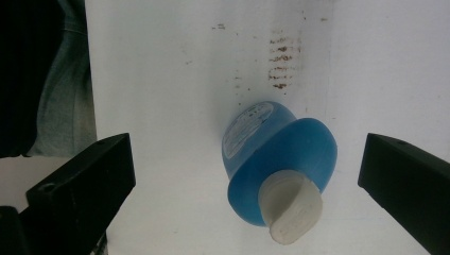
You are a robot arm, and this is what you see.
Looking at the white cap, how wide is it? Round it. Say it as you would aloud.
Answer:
Three centimetres.
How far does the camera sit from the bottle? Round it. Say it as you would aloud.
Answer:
Fourteen centimetres.
